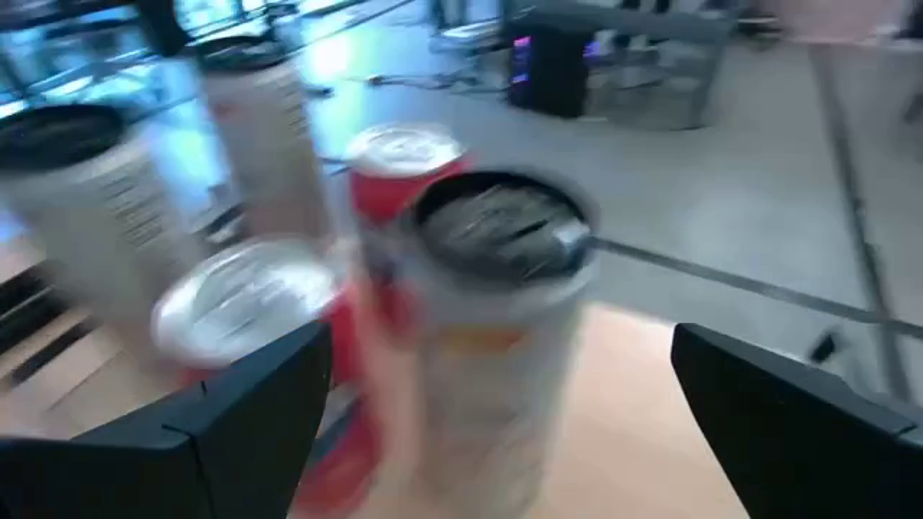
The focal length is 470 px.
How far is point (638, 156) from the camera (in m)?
2.49
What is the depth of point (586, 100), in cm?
292.3
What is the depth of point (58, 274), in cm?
17.8
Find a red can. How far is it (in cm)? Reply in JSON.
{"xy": [261, 289], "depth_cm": 15.6}
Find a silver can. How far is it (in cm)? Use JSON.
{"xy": [251, 78], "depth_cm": 21.9}
